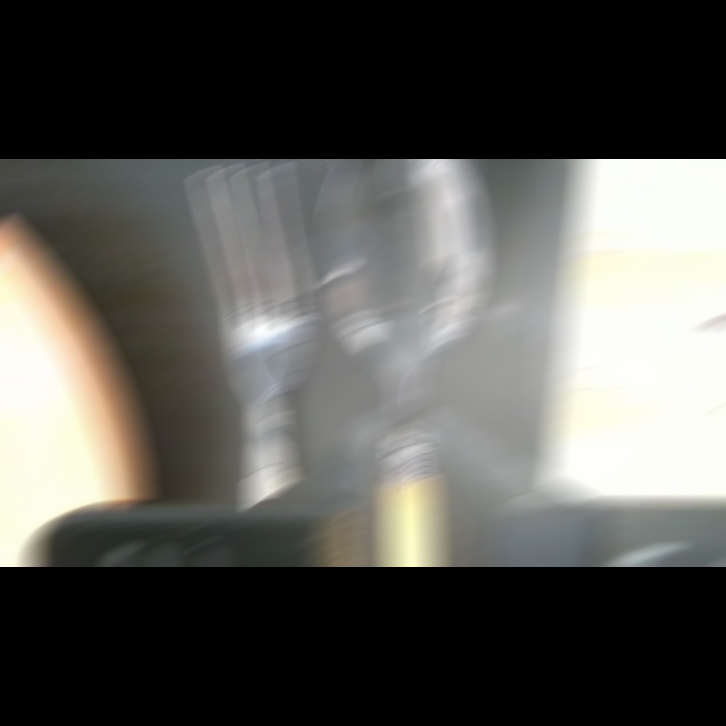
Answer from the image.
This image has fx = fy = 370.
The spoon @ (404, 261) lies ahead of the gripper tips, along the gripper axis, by 0.3 inches.
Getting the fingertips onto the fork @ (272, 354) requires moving 1.7 inches to the left, 0.6 inches up and 0.8 inches forward.
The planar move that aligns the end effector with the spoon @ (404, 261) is 0.1 inches to the left and 1.8 inches up.
